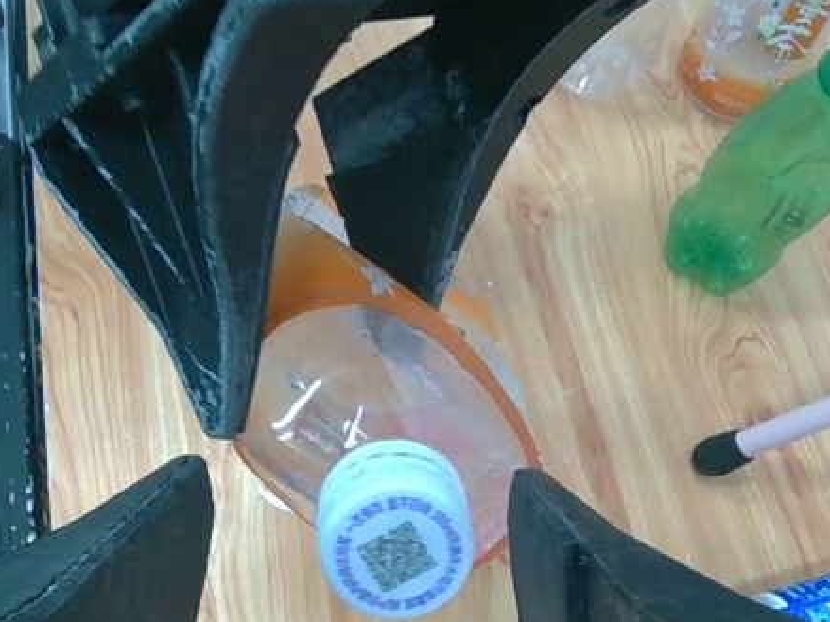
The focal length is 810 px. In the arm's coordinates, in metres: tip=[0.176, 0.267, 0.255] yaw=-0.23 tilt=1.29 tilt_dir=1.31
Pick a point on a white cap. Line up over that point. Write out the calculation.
White cap: pixel (394, 524)
Spot straight below the gripper: (356, 481)
Error right in the picture ≈ 0.006 m
Error up in the picture ≈ -0.009 m
Picture right, in the arm's axes = (cos(yaw), sin(yaw)) = (cos(-0.23), sin(-0.23)) = (0.974, -0.228)
Picture up, in the arm's axes = (-sin(yaw), cos(yaw)) = (0.228, 0.974)
Move = error right * picture right + error up * picture up = 0.006 * (0.974, -0.228) + (-0.009) * (0.228, 0.974) = (0.004, -0.010) m
Goal = tip + move = (0.176, 0.267) + (0.004, -0.010) = (0.180, 0.257) m
Length of the move = sqrt(0.004^2 + (-0.010)^2) = 0.011 m
Lined up before the move (within 0.02 m)? 0.011 < 0.02, so yes
